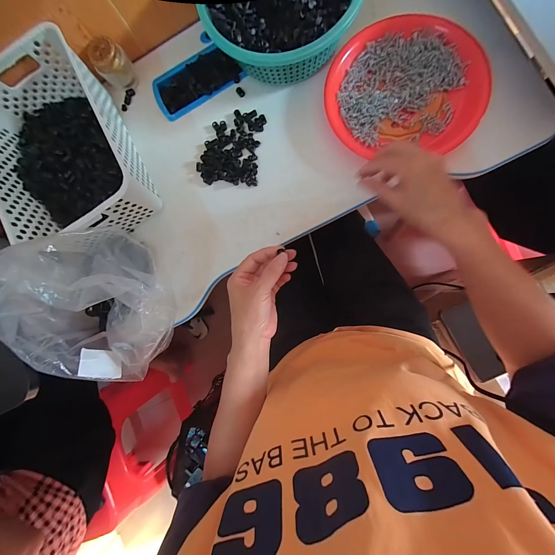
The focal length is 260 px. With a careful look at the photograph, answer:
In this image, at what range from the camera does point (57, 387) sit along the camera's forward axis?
61.3cm

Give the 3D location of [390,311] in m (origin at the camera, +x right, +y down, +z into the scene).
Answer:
(0.214, 0.064, 0.489)

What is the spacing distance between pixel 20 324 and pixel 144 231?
219 millimetres

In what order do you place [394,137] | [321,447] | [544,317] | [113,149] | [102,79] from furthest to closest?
[102,79], [394,137], [113,149], [544,317], [321,447]

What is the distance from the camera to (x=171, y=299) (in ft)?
1.32

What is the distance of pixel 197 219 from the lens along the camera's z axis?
1.521 feet

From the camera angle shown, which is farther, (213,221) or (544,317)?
(213,221)

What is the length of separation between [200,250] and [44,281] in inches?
8.56

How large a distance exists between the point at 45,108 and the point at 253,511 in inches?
28.48

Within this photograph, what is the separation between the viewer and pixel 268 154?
1.448 ft

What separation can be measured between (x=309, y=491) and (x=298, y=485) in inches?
0.43

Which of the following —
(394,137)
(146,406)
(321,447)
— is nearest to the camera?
(321,447)

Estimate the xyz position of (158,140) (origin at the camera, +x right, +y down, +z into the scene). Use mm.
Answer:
(-219, -252, 477)

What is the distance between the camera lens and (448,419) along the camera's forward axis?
0.679 feet

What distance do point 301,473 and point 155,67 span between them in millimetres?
696

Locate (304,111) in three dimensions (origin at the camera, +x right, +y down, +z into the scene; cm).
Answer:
(4.5, -27.5, 42.8)

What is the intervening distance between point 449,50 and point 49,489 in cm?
110.9

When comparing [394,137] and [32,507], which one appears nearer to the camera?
[394,137]

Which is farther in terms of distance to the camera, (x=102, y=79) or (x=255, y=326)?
(x=102, y=79)

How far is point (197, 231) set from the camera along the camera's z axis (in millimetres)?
464

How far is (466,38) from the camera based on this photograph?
1.284 ft

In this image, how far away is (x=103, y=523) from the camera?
0.66 meters

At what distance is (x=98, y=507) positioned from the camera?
0.64m
